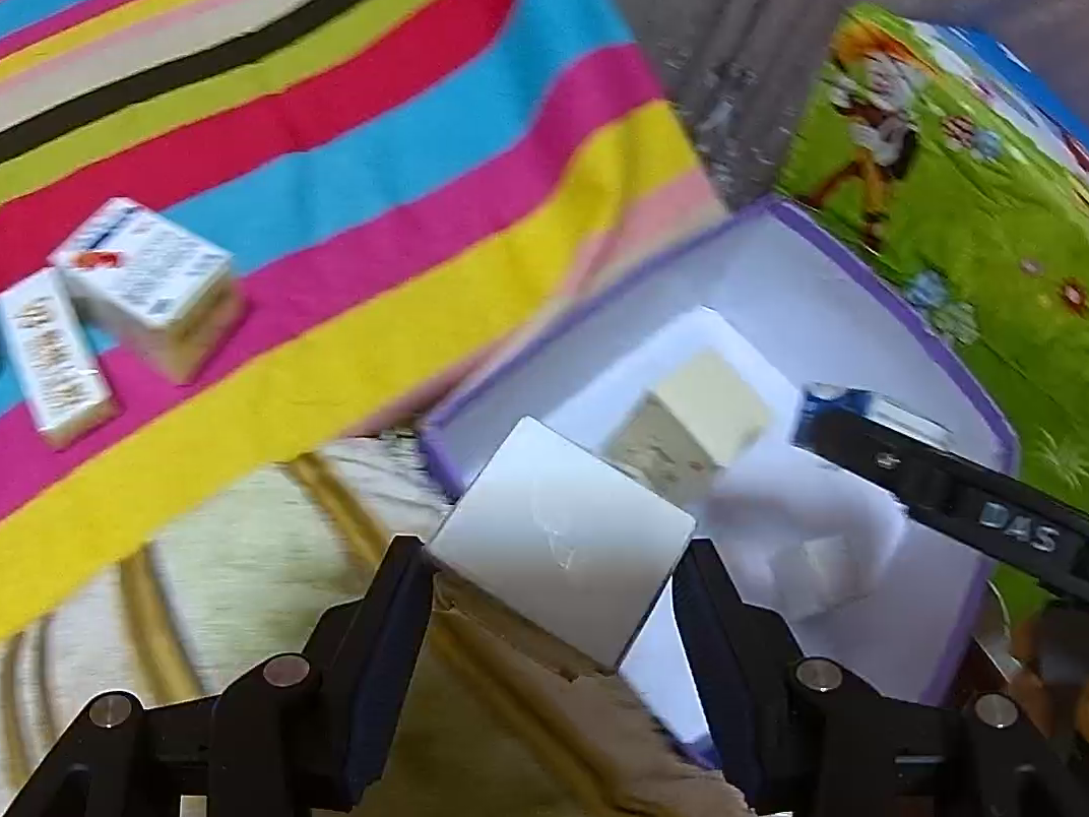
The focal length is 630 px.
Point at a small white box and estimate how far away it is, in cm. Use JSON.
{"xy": [557, 539], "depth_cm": 10.8}
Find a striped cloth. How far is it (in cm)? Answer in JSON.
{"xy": [336, 39], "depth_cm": 34.4}
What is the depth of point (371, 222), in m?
0.281
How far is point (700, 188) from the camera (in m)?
0.355
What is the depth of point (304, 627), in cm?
13.4
